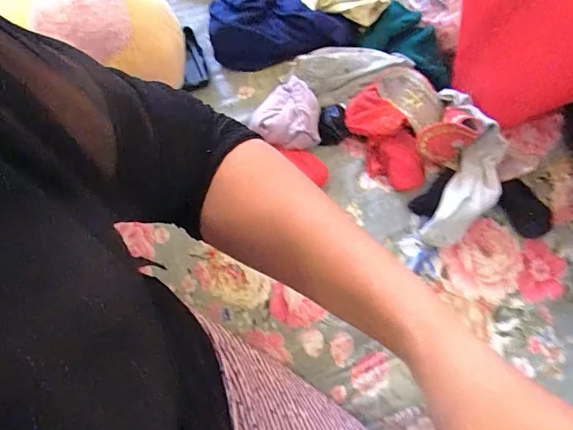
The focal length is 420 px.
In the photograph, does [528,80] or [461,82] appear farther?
[461,82]

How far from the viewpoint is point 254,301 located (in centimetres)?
51.5

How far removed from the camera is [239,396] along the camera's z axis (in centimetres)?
38.9

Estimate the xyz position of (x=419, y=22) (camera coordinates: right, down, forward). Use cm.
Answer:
(17.8, -25.9, 57.1)

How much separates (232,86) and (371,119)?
216mm

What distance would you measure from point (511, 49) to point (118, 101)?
43.7cm

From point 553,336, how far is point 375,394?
0.209 meters

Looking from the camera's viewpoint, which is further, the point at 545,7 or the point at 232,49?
the point at 232,49

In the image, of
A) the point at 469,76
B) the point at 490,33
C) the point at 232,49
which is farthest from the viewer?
the point at 232,49

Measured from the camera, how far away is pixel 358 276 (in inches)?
9.78

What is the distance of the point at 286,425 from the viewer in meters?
0.392

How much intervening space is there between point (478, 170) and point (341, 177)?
0.163 metres

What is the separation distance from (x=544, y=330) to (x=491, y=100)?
0.283 m

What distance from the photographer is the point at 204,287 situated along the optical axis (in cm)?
52.3

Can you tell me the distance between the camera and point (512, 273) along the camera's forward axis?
0.509m

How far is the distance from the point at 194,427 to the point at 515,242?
1.374 feet

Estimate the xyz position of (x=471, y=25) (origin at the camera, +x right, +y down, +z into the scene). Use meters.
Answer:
(0.207, -0.213, 0.478)

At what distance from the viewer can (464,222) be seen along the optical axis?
49.3 cm

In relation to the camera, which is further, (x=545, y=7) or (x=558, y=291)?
(x=558, y=291)

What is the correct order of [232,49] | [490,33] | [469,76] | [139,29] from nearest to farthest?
[139,29], [490,33], [469,76], [232,49]

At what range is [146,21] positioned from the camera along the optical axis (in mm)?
400

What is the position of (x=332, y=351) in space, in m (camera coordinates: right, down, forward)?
(0.054, 0.160, 0.499)

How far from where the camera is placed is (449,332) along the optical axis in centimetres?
23.0
